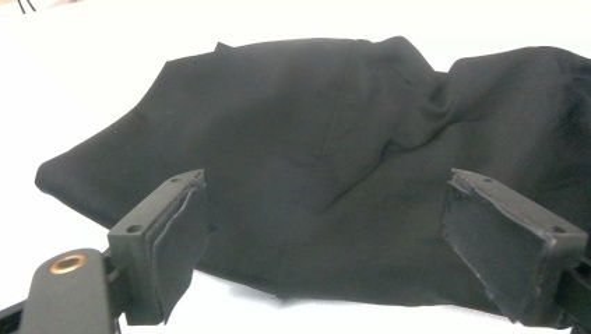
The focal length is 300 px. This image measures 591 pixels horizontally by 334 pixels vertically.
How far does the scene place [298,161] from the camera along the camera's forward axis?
0.213m

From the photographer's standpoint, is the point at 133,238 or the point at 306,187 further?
the point at 306,187

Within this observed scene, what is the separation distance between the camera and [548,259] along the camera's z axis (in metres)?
0.064

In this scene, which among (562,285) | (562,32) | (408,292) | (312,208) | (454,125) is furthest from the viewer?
(562,32)

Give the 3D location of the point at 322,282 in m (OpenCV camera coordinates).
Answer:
(0.015, 0.065, 0.170)

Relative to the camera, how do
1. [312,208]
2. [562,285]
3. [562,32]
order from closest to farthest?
[562,285] < [312,208] < [562,32]

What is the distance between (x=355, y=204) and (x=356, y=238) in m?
0.023

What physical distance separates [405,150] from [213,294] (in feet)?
0.532

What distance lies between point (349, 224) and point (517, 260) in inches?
4.83

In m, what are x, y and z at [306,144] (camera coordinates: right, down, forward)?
(0.008, -0.016, 0.219)

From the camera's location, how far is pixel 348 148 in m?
0.219

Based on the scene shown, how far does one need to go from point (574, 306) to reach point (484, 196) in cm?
2.8

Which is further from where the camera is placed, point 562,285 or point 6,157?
point 6,157

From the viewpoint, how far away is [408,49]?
0.252m

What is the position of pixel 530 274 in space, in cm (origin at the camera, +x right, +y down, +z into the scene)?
(5.2, 2.4, 6.7)

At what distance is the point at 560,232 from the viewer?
2.53 inches

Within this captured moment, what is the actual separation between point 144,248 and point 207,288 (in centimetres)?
9.2

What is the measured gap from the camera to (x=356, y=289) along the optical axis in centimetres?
16.9

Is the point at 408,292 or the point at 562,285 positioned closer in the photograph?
the point at 562,285

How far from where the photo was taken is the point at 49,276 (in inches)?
2.38

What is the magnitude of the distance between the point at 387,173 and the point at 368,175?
14 mm

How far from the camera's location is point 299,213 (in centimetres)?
19.3

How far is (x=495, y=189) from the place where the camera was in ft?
0.271
